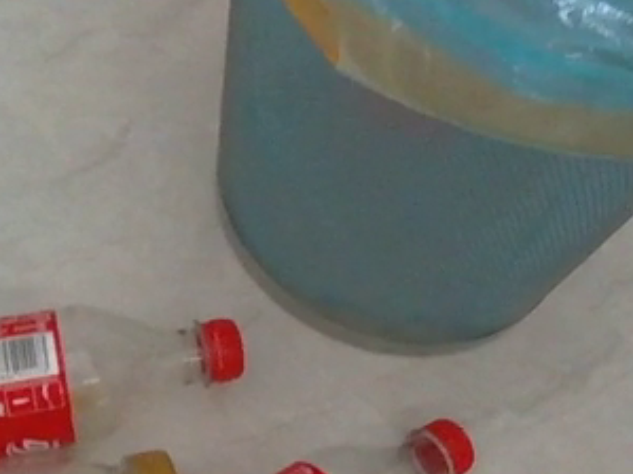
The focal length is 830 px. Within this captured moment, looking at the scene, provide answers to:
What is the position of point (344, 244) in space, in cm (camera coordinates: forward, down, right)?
(38.0, 0.4, 1.3)

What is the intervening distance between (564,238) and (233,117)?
16.2 cm

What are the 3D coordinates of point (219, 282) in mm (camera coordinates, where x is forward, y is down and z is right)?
(454, 25, -53)

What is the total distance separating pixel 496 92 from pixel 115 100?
0.32 metres

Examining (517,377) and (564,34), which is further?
(517,377)

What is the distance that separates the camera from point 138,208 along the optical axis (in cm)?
46.9

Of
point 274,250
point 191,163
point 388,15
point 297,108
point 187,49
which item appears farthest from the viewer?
point 187,49

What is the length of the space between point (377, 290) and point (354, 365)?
0.201 feet

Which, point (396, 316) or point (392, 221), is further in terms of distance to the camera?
point (396, 316)

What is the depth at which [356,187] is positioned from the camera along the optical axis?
0.34 m

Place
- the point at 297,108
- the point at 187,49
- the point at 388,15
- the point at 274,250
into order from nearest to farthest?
the point at 388,15, the point at 297,108, the point at 274,250, the point at 187,49

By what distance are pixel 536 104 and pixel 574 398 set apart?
10.39 inches

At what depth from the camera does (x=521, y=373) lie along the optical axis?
1.514 feet

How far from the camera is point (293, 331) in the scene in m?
0.45

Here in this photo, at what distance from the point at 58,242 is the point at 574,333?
11.70 inches

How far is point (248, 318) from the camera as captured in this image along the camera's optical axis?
0.45 m

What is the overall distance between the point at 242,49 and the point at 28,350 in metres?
0.15

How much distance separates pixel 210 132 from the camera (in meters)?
0.51

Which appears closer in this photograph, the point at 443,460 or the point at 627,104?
the point at 627,104

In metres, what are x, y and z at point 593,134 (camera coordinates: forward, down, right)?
(0.253, -0.031, 0.084)

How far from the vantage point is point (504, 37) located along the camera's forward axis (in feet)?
0.76

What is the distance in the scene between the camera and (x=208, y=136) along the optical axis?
1.666ft

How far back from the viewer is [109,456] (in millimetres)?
388
